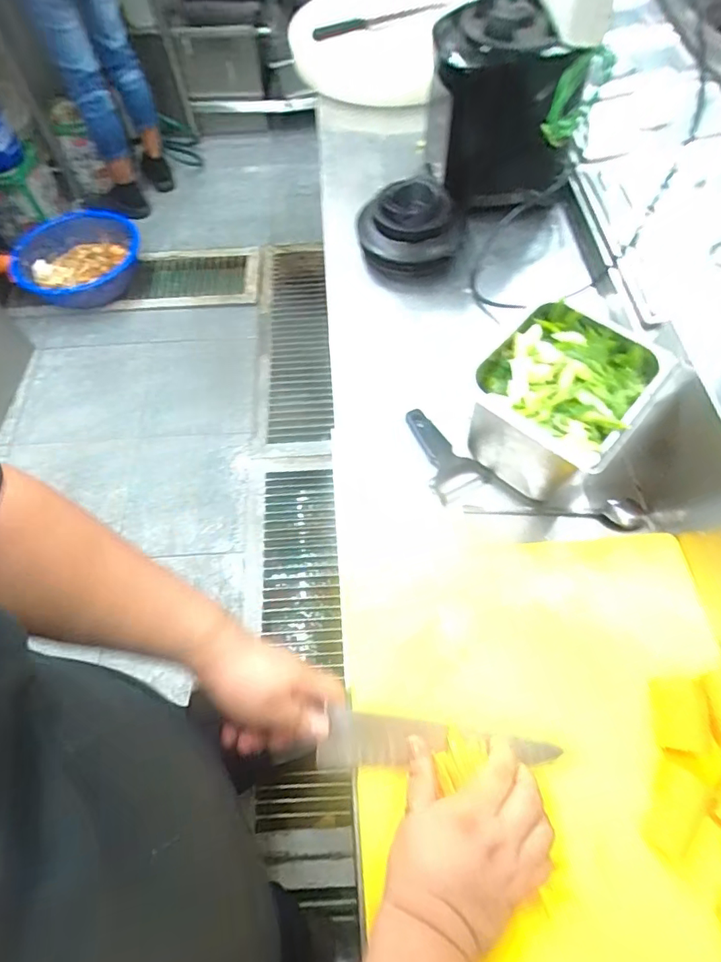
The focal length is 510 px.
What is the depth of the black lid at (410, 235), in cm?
76.6
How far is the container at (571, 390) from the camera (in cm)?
56.1
